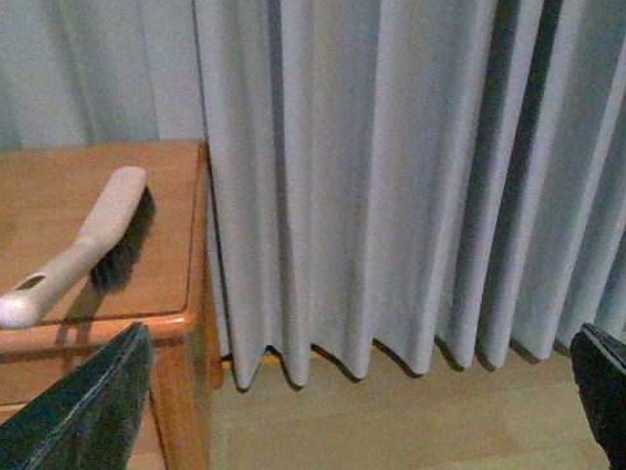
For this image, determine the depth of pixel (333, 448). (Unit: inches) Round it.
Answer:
About 35 in
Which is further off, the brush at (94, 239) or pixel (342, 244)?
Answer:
Pixel (342, 244)
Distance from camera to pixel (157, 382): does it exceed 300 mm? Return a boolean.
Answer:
True
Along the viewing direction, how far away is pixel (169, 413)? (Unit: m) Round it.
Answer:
About 0.49 m
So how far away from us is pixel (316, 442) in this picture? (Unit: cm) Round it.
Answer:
About 91 cm
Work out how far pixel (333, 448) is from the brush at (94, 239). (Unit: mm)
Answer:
About 654 mm
